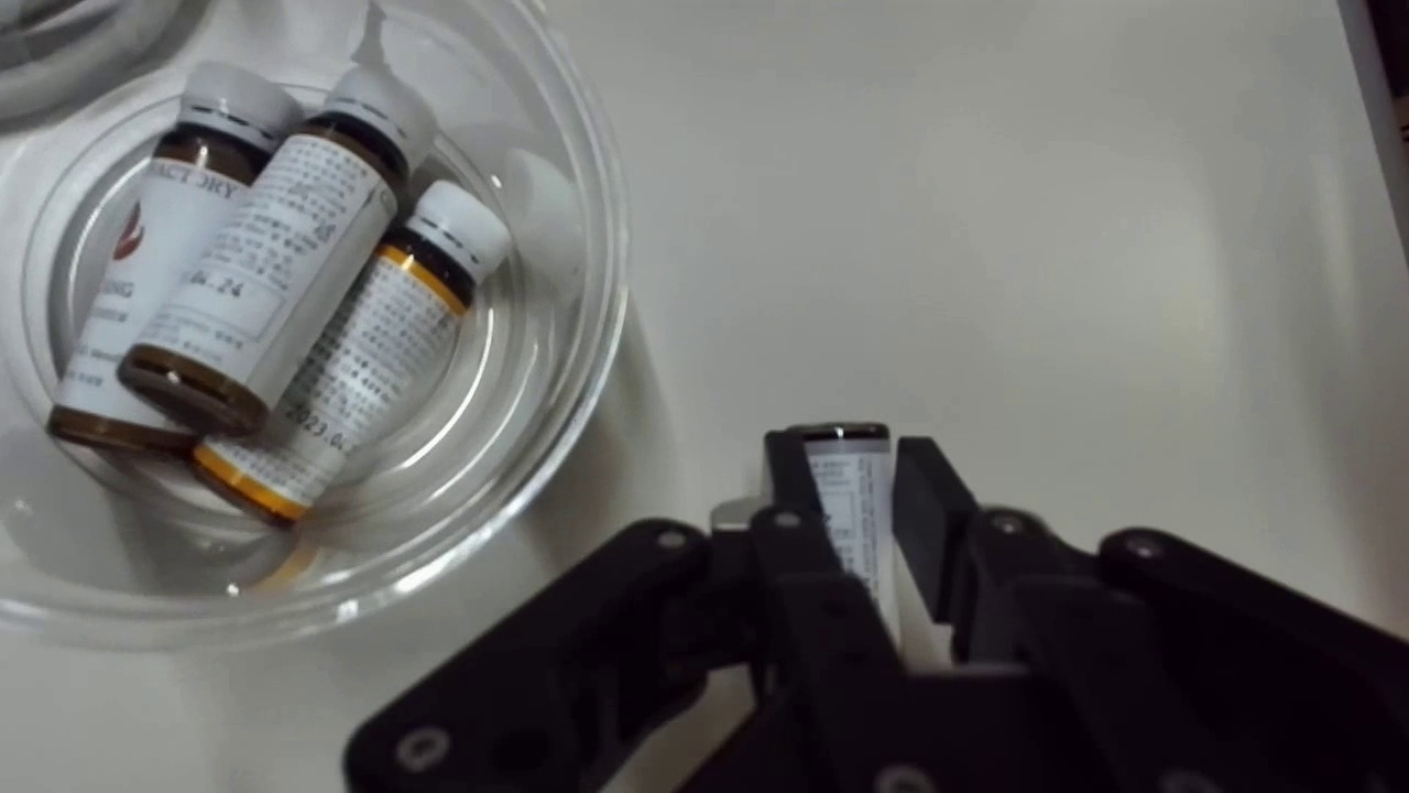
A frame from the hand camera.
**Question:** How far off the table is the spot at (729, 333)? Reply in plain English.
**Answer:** Its height is 0.0 centimeters.

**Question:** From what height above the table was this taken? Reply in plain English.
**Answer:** The camera is at 20.4 centimeters.

